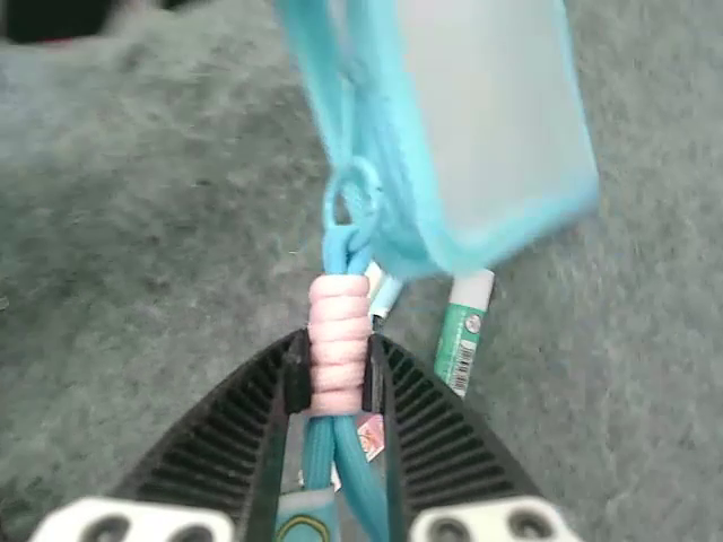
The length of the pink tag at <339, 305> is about 0.04 m.
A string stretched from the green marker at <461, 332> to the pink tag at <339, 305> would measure 0.16 m.
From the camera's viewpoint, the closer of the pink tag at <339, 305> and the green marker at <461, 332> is the pink tag.
